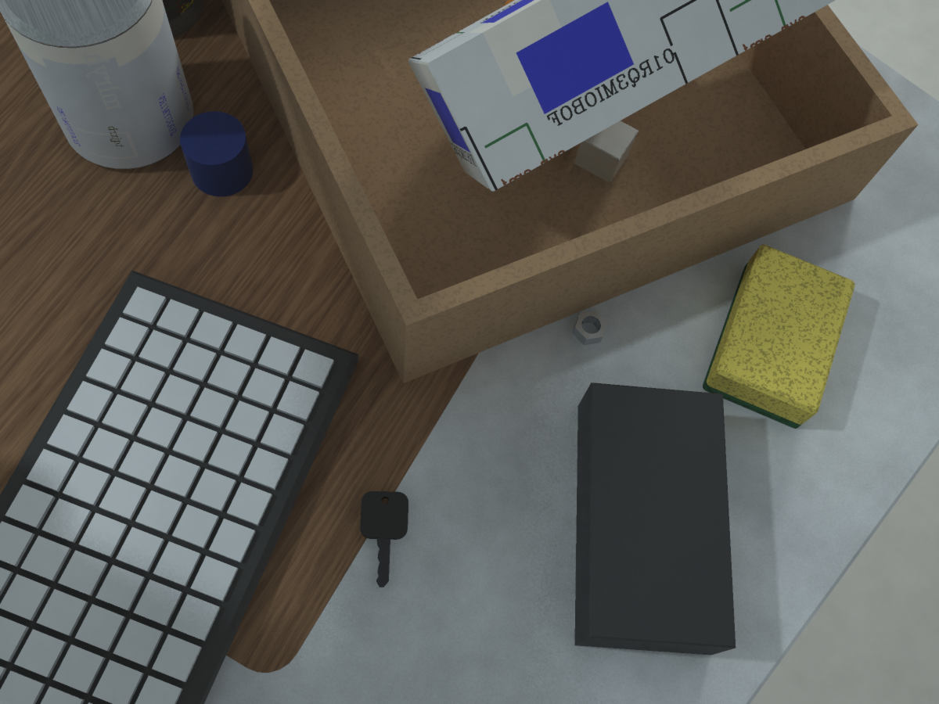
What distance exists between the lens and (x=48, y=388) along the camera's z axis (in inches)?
19.11

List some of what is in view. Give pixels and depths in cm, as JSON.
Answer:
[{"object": "cylinder", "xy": [217, 153], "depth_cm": 51.1}, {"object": "key", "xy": [384, 525], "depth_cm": 46.9}]

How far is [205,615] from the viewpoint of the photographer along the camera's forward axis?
0.432m

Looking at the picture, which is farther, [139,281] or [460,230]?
[460,230]

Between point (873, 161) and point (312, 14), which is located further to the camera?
point (312, 14)

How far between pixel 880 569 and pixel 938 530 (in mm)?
120

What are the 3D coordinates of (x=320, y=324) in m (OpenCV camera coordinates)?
(-0.081, -0.015, 0.512)

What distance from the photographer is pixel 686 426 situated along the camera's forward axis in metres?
0.468

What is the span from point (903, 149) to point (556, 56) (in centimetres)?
28.3

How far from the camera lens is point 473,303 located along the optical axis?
1.468 feet

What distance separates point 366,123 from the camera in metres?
0.562

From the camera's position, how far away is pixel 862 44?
1835mm

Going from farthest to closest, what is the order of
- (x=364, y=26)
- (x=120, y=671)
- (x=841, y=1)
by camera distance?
(x=841, y=1)
(x=364, y=26)
(x=120, y=671)

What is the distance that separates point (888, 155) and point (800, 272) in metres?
0.085

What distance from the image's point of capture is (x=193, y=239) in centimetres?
52.6

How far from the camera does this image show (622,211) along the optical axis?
553 millimetres

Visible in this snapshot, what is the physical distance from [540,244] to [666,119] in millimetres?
123

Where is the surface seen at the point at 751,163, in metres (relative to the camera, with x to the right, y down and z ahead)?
(0.172, -0.115, 0.574)
